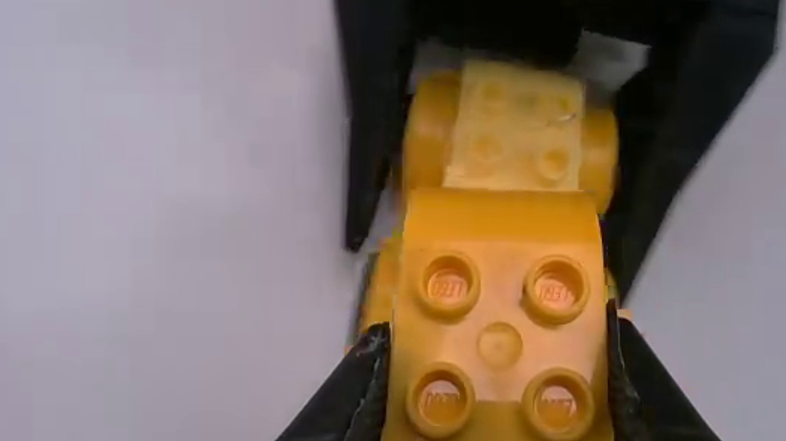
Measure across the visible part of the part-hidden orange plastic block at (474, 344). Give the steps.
Actual size ≈ 3.1 cm
Endpoints: (393, 344), (605, 344)
Apparent size = 605 − 393 = 212 px
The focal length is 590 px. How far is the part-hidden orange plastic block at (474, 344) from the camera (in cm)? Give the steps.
Distance = focal length × actual size ÷ apparent size = 590 × 3.1 ÷ 212 = 8.6 cm
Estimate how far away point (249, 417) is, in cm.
14.0
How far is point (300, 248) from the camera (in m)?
0.16
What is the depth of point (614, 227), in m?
0.15
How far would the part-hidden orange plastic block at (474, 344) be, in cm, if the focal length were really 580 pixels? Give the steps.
Distance = focal length × actual size ÷ apparent size = 580 × 3.1 ÷ 212 = 8.5 cm
